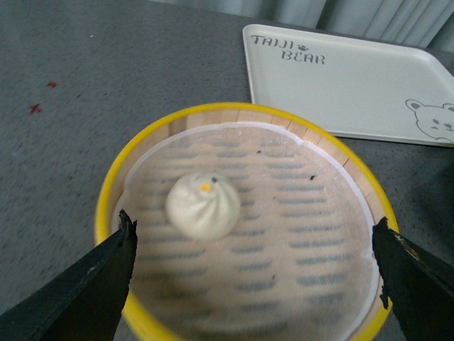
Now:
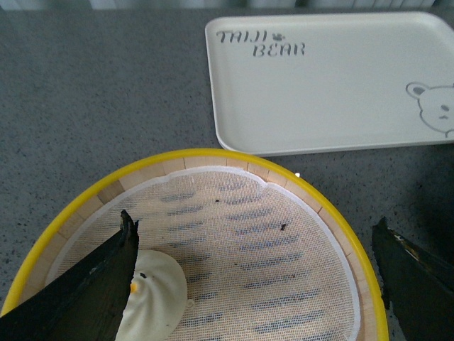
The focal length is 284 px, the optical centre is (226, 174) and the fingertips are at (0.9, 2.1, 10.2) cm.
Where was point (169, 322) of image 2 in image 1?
[230, 220]
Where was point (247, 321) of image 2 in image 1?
[284, 238]
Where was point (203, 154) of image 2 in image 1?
[255, 109]
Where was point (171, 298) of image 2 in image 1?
[232, 204]
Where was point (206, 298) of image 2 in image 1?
[251, 218]
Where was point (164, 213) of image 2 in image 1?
[215, 154]
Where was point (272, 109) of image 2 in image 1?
[298, 100]
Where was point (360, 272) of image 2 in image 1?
[376, 206]
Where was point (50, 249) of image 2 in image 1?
[131, 156]
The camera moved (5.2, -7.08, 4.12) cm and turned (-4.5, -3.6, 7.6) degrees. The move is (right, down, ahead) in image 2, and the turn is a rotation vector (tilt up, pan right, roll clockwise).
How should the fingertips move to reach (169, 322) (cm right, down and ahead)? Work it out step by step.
Match in image 1: (230, 220)
Lens distortion: small
Without the rotation = (230, 220) rotated by (4.5, 3.6, -7.6) degrees = (252, 195)
Parallax in y = 195 - 322 = -127 px
Pixels from centre = 195 - 174 = 21 px
Depth = (focal length * move down - pixels from centre * move ahead) / parallax = (284 * (-7.08) - 21 * 4.12) / (-127) = (-2010.72 - 86.52) / (-127) = -2097.24 / (-127) = 16.5 cm
Right of the camera = (x - centre x) * depth / focal length = (169 - 226) * 16.5 / 284 = -3.3 cm
Down from the camera = (y - centre y) * depth / focal length = (322 - 174) * 16.5 / 284 = 8.6 cm
From the fingertips = (right, down, depth) - fingertips = (-3.3, 8.6, 16.5) - (0.9, 2.1, 10.2) = (-4.2, 6.5, 6.3) cm
Is that point where the fingertips would close? no
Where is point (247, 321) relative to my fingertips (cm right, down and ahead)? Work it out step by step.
Match in image 1: (284, 238)
Lens distortion: small
Without the rotation = (284, 238) rotated by (4.5, 3.6, -7.6) degrees = (308, 206)
Parallax in y = 206 - 321 = -115 px
Pixels from centre = 206 - 174 = 32 px
Depth = (focal length * move down - pixels from centre * move ahead) / parallax = (284 * (-7.08) - 32 * 4.12) / (-115) = (-2010.72 - 131.84) / (-115) = -2142.56 / (-115) = 18.6 cm
Right of the camera = (x - centre x) * depth / focal length = (247 - 226) * 18.6 / 284 = 1.4 cm
Down from the camera = (y - centre y) * depth / focal length = (321 - 174) * 18.6 / 284 = 9.6 cm
From the fingertips = (right, down, depth) - fingertips = (1.4, 9.6, 18.6) - (0.9, 2.1, 10.2) = (0.5, 7.5, 8.4) cm
Is that point where the fingertips would close? no
